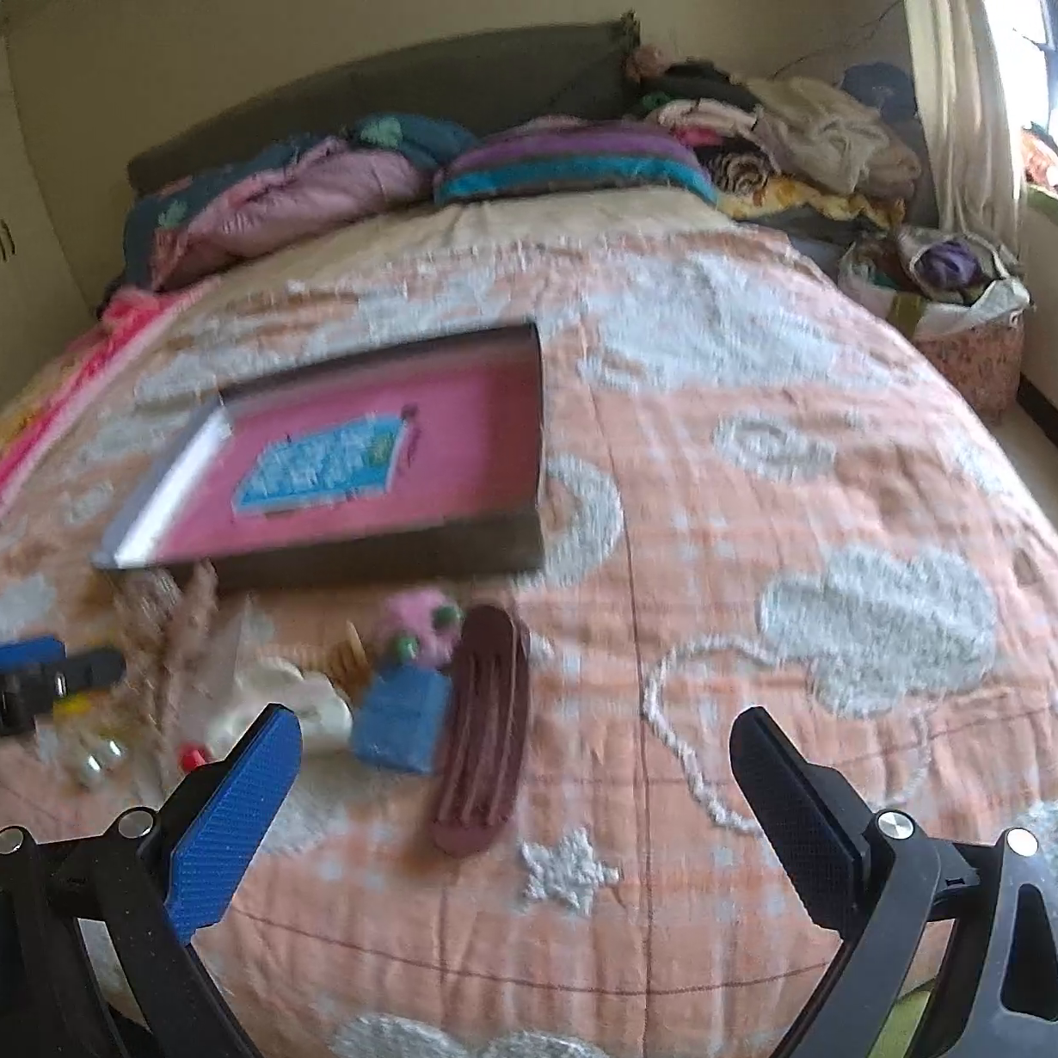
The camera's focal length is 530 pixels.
* **the maroon comb clip at (x=489, y=704)_width (cm):** 3.3
